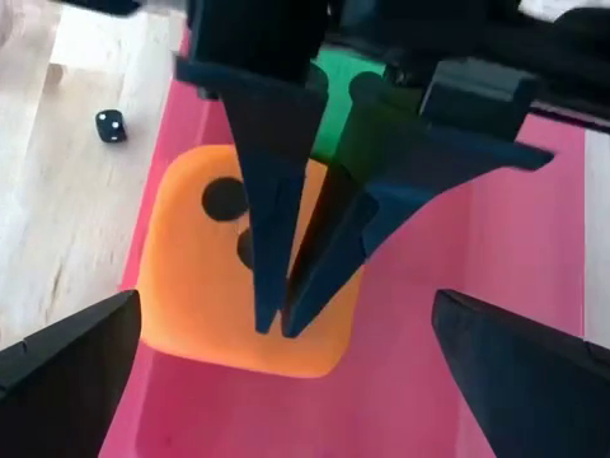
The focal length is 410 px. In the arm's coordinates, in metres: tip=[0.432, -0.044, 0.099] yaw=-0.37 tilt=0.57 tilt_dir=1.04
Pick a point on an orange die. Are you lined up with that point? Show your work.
Orange die: pixel (212, 280)
Spot straight below the gripper: (287, 305)
Error right in the image ≈ -0.021 m
Error up in the image ≈ 0.010 m
Image right, in the arm's axes = (cos(yaw), sin(yaw)) = (cos(-0.37), sin(-0.37)) = (0.932, -0.362)
Image up, in the arm's axes = (-sin(yaw), cos(yaw)) = (0.362, 0.932)
Move = error right * image right + error up * image up = -0.021 * (0.932, -0.362) + 0.010 * (0.362, 0.932) = (-0.016, 0.017) m
Target = tip + move = (0.432, -0.044) + (-0.016, 0.017) = (0.416, -0.027) m
Length of the move = sqrt((-0.016)^2 + 0.017^2) = 0.023 m
Lined up (within 0.02 m)? 0.023 >= 0.02, so no
